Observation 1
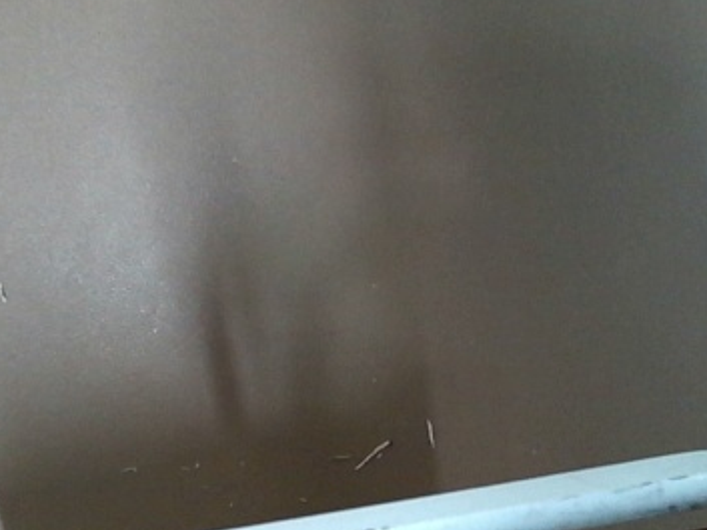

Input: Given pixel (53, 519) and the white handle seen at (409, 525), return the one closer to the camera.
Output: white handle seen at (409, 525)
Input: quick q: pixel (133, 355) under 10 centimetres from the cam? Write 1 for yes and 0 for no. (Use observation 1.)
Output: 0
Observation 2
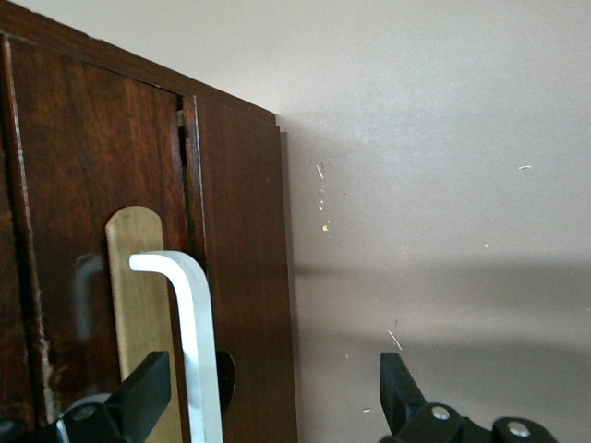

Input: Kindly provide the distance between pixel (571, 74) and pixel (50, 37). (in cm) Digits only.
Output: 26.9
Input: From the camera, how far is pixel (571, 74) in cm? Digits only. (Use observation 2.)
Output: 21.3
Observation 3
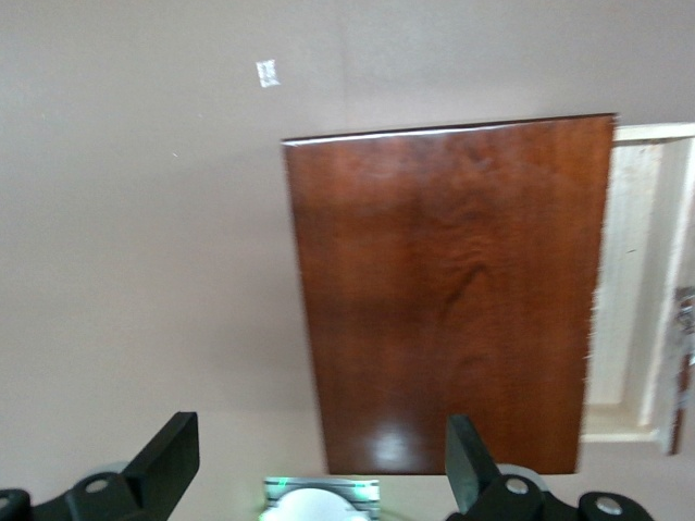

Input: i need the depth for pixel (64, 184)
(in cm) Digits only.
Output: 59.1
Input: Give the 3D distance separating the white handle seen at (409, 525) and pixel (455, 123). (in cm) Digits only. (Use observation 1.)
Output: 17.1
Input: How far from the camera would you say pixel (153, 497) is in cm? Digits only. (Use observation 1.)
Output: 29.7
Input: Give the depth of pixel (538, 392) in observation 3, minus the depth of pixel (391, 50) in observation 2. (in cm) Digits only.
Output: 13.3
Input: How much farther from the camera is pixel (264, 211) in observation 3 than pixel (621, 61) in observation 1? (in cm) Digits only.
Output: 28.9
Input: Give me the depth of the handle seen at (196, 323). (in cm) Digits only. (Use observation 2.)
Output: 14.7
